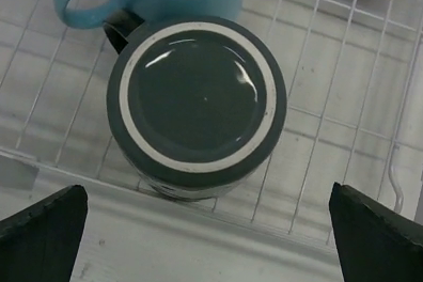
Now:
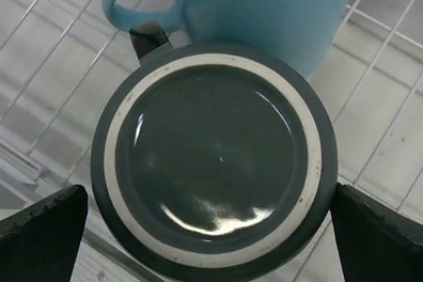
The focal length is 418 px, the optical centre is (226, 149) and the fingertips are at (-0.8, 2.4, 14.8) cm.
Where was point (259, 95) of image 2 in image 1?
[223, 48]
